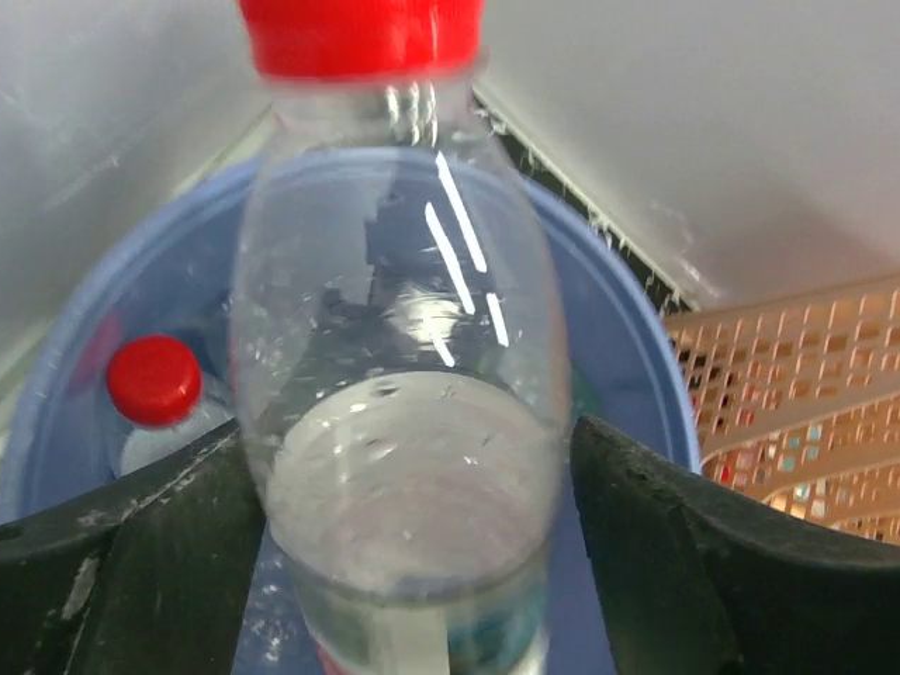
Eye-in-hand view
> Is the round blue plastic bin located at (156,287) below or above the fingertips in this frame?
above
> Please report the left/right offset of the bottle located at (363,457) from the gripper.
0.4 inches to the left
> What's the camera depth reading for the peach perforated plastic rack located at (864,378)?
about 15.6 inches
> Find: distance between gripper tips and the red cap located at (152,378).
about 4.8 inches
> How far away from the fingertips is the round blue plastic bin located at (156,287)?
about 4.4 inches
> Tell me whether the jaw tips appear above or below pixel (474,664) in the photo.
above
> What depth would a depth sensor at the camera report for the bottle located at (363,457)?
about 4.5 inches
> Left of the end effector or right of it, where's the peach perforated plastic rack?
right
